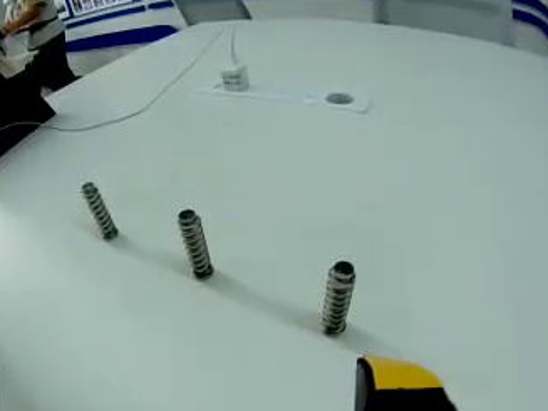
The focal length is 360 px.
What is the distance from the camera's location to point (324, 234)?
11.29 inches

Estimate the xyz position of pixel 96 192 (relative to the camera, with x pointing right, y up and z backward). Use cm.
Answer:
(-14.9, 1.1, -27.1)

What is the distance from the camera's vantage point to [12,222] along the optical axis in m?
0.327

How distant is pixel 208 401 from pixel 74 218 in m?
0.246

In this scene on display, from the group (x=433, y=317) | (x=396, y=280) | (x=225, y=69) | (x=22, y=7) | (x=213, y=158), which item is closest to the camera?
(x=433, y=317)

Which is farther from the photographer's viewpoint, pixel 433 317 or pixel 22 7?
pixel 22 7

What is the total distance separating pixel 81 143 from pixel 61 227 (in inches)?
8.13

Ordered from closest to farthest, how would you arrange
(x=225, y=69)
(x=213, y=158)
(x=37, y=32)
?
1. (x=213, y=158)
2. (x=225, y=69)
3. (x=37, y=32)

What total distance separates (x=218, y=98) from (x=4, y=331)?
44.3 cm

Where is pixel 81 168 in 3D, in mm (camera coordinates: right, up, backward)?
(-247, 48, -405)

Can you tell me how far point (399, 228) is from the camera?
28.4 centimetres

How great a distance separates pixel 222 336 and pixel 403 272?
13.8 centimetres

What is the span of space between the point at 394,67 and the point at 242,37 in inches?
17.85

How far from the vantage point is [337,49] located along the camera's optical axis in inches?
27.38

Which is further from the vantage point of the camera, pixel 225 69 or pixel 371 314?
pixel 225 69

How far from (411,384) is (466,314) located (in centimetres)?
15.7

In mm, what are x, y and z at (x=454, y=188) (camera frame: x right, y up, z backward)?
(183, 15, -318)

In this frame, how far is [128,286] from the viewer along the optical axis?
0.832ft

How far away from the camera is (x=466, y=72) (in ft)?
1.846

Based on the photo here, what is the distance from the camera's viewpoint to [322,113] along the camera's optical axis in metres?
0.455

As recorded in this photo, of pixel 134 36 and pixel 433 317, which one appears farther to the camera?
pixel 134 36

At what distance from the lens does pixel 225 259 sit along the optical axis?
10.75 inches

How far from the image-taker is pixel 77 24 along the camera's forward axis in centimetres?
290.4
